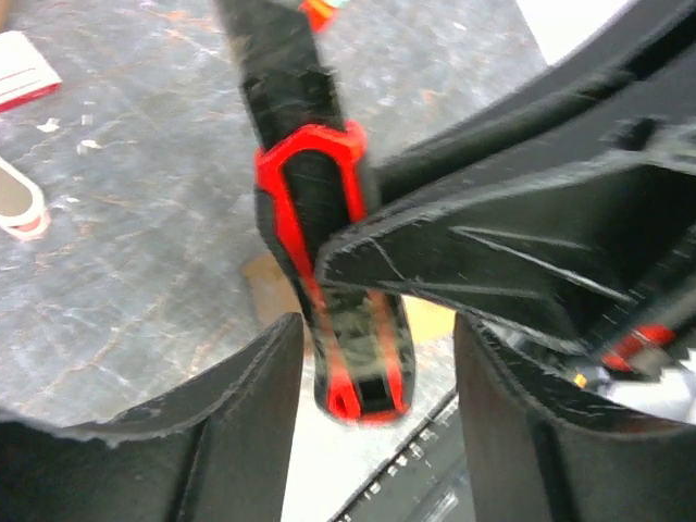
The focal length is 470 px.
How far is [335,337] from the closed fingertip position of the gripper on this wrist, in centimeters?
1.6

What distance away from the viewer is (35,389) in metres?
0.297

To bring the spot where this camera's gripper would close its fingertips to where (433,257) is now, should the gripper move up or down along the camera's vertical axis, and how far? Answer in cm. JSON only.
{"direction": "up", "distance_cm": 2.0}

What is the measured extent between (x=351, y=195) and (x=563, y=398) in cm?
6.6

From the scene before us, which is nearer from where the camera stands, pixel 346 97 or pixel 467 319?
pixel 467 319

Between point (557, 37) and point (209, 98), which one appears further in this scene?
point (557, 37)

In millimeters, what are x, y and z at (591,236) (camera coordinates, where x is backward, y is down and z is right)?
(-116, -6, 62)

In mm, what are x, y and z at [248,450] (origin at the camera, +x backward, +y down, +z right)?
(-84, 34, -17)

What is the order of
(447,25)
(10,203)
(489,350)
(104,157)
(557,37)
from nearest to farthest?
(489,350) < (10,203) < (104,157) < (447,25) < (557,37)

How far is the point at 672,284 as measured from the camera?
10.6 centimetres

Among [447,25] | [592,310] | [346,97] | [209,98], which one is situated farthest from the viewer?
[447,25]

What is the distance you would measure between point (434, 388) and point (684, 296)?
0.357 metres

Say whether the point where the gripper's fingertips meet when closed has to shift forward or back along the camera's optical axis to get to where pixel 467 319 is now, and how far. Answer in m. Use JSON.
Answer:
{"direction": "back", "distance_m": 0.021}

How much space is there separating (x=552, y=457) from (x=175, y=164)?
1.170 ft

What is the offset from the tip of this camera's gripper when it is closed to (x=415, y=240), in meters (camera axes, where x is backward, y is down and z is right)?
(0.033, -0.024, 0.007)

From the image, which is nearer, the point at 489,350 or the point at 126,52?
the point at 489,350

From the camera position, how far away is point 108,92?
35.0cm

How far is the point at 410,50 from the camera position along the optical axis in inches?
20.12

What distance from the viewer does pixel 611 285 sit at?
4.59 inches

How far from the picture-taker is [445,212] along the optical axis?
11.0 cm

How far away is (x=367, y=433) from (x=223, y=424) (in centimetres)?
35.0

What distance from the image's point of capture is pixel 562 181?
0.099m

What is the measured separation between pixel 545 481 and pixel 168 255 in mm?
329

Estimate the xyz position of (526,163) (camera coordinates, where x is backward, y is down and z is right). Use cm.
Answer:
(-10.3, -2.2, 4.0)

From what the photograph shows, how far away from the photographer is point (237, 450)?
3.07 inches

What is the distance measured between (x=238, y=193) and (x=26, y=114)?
144mm

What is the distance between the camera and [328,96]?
102 mm
